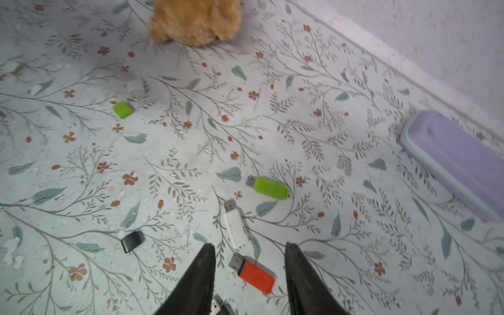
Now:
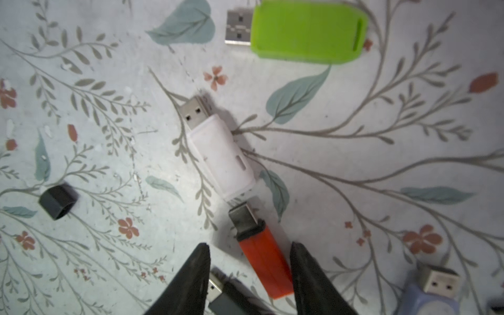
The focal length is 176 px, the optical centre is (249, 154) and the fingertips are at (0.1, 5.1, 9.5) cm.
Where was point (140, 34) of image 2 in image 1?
[212, 172]
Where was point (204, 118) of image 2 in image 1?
[232, 209]
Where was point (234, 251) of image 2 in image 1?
[230, 282]
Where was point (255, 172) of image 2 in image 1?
[248, 236]
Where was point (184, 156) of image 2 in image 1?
[216, 225]
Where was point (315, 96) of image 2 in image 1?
[273, 209]
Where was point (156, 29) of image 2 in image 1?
[219, 173]
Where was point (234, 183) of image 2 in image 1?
[240, 239]
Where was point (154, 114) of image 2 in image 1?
[208, 203]
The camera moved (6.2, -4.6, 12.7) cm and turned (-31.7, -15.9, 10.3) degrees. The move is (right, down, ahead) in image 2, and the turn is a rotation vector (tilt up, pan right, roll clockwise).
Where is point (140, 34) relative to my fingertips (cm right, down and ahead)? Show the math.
Match in image 1: (212, 172)
Lens distortion: small
With the camera's turn undone = (212, 172) rotated by (31.7, 15.9, -10.3) degrees = (256, 72)
Shift in x = 256 - 140 = 116 px
Pixels from centre = 256 - 249 = 7 px
Depth = (focal length * move right - pixels from centre * move ahead) / shift = (176 * 6.2 - 7 * 12.7) / 116 = (1091.2 - 88.9) / 116 = 1002.3 / 116 = 8.6 cm
Right of the camera ~ -5.4 cm
Down from the camera ~ -5.5 cm
From the fingertips = (right, down, depth) - fingertips = (-5.4, -5.5, 8.6) - (0.1, 5.1, 9.5) = (-5.5, -10.6, -0.9) cm
Would the fingertips close on that exact spot? no
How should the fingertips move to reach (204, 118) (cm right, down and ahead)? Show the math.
Match in image 1: (232, 209)
Lens distortion: small
With the camera's turn undone = (232, 209) rotated by (31.7, 15.9, -10.3) degrees = (283, 107)
Shift in x = 283 - 204 = 79 px
Pixels from centre = 283 - 249 = 34 px
Depth = (focal length * move right - pixels from centre * move ahead) / shift = (176 * 6.2 - 34 * 12.7) / 79 = (1091.2 - 431.8) / 79 = 659.4 / 79 = 8.3 cm
Right of the camera = (x - centre x) * depth / focal length = (204 - 249) * 8.3 / 176 = -2.1 cm
Down from the camera = (y - centre y) * depth / focal length = (118 - 154) * 8.3 / 176 = -1.7 cm
From the fingertips = (right, down, depth) - fingertips = (-2.1, -1.7, 8.3) - (0.1, 5.1, 9.5) = (-2.2, -6.8, -1.2) cm
Would the fingertips close on that exact spot? no
